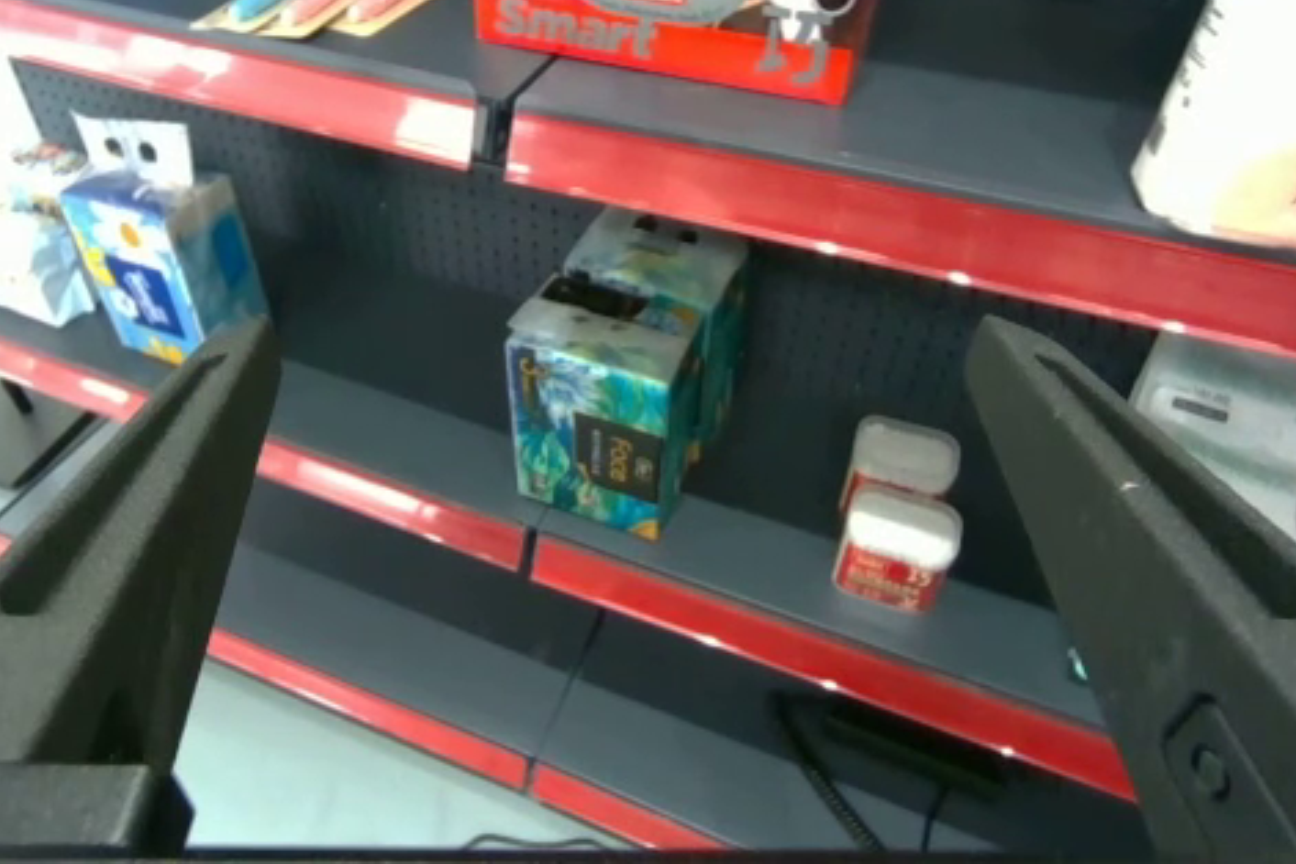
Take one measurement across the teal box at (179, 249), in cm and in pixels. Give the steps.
Actual size ~ 14.7 cm
Opposite edges: (96, 285), (241, 224)
Size in pixels = sqrt((241 - 96)**2 + (285 - 224)**2) = 157 px
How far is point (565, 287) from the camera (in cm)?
70.6
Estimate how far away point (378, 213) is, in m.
0.946
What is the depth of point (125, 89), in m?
0.992
